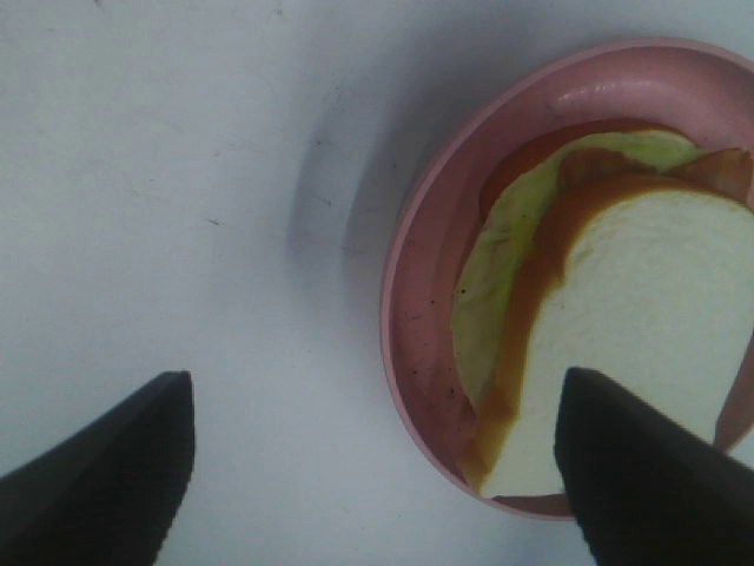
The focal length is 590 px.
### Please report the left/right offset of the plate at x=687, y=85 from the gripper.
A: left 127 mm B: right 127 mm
B

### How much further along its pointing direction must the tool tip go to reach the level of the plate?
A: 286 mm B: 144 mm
B

